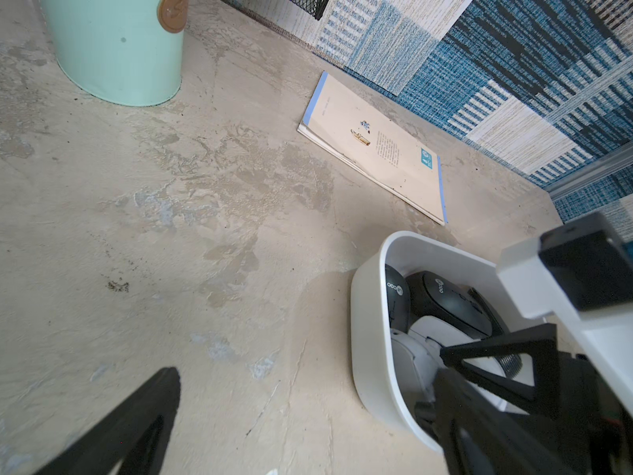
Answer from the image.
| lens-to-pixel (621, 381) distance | 11.0 cm |
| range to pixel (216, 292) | 22.0 cm |
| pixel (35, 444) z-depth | 14.2 cm |
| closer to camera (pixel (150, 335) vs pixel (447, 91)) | pixel (150, 335) |
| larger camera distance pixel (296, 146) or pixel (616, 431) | pixel (296, 146) |
